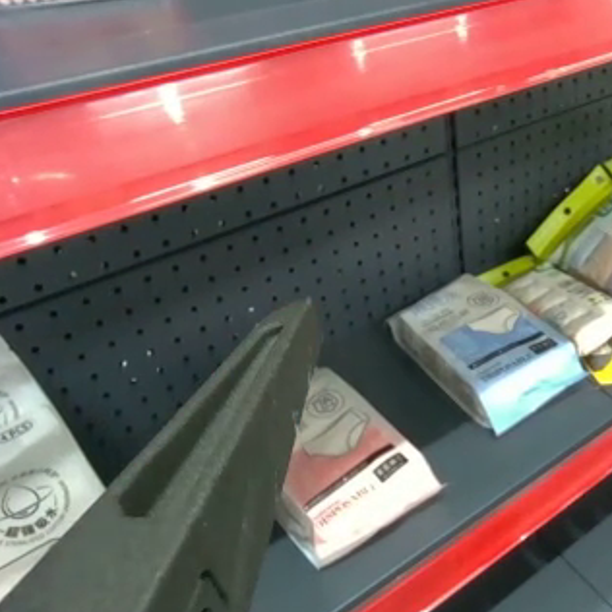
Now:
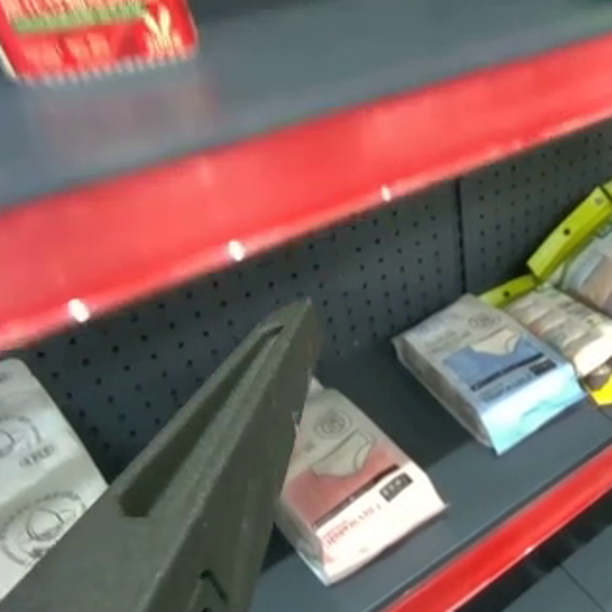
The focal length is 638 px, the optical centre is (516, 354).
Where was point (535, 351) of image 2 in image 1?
[535, 330]
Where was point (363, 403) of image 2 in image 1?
[356, 382]
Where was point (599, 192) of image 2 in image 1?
[600, 170]
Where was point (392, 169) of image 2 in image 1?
[376, 105]
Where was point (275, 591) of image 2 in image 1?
[267, 573]
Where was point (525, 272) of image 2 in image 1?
[525, 252]
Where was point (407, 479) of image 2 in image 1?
[402, 459]
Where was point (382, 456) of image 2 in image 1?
[376, 435]
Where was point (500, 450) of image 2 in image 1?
[499, 430]
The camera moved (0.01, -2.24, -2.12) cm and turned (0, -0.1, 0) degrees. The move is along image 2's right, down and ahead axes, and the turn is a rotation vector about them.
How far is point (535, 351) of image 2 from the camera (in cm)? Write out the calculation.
In image 1: (535, 330)
Lens distortion: small
Without the rotation = (535, 330) rotated by (0, 0.1, 0) degrees = (536, 330)
Shift in y = 330 - 351 = -21 px
Pixels from centre = 330 - 354 = -24 px
Depth = (focal length * move down - pixels from centre * move ahead) / shift = (638 * (-2.24) - (-24) * (-2.12)) / (-21) = (-1429.12 - 50.88) / (-21) = -1480 / (-21) = 70.5 cm
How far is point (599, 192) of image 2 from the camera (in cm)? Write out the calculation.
In image 1: (600, 170)
Lens distortion: small
Without the rotation = (600, 170) rotated by (0, 0.1, 0) degrees = (601, 170)
Shift in y = 170 - 192 = -22 px
Pixels from centre = 170 - 354 = -184 px
Depth = (focal length * move down - pixels from centre * move ahead) / shift = (638 * (-2.24) - (-184) * (-2.12)) / (-22) = (-1429.12 - 390.08) / (-22) = -1819.2 / (-22) = 82.7 cm
